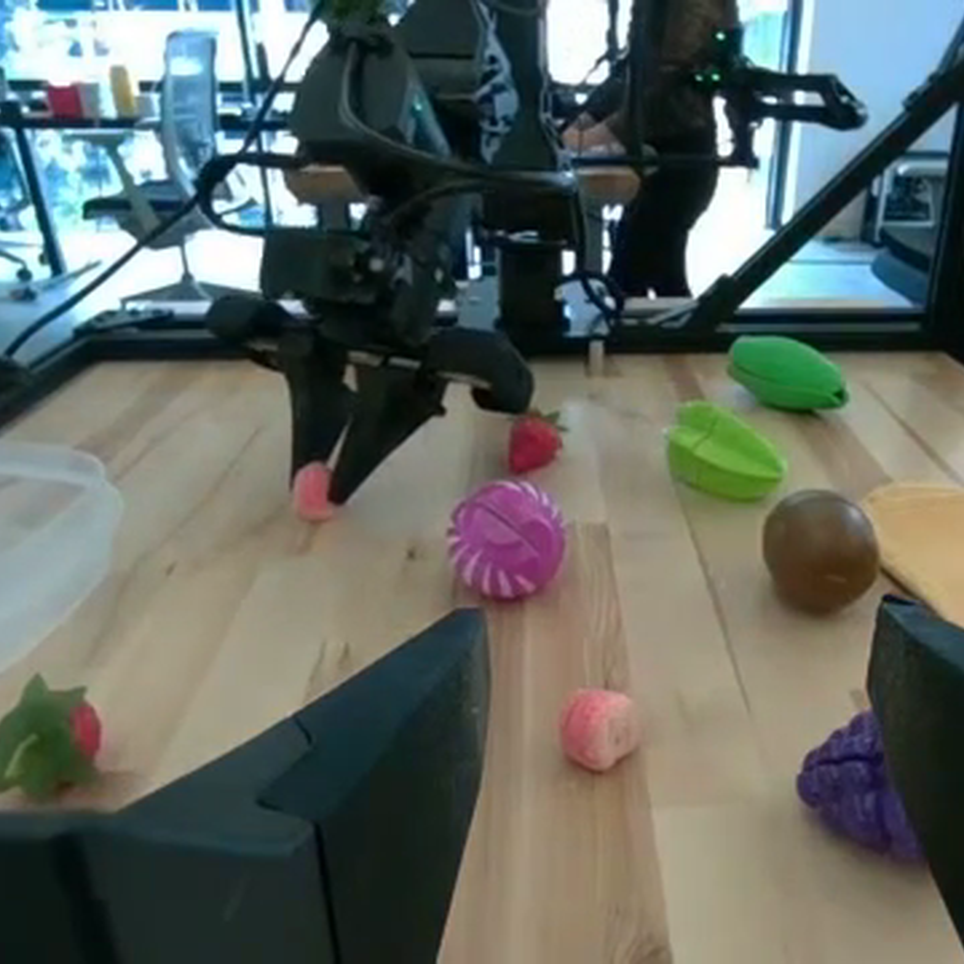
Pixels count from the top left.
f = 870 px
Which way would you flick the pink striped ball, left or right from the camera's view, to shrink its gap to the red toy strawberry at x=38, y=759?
left
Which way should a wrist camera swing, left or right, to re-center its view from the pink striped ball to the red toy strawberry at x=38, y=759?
left
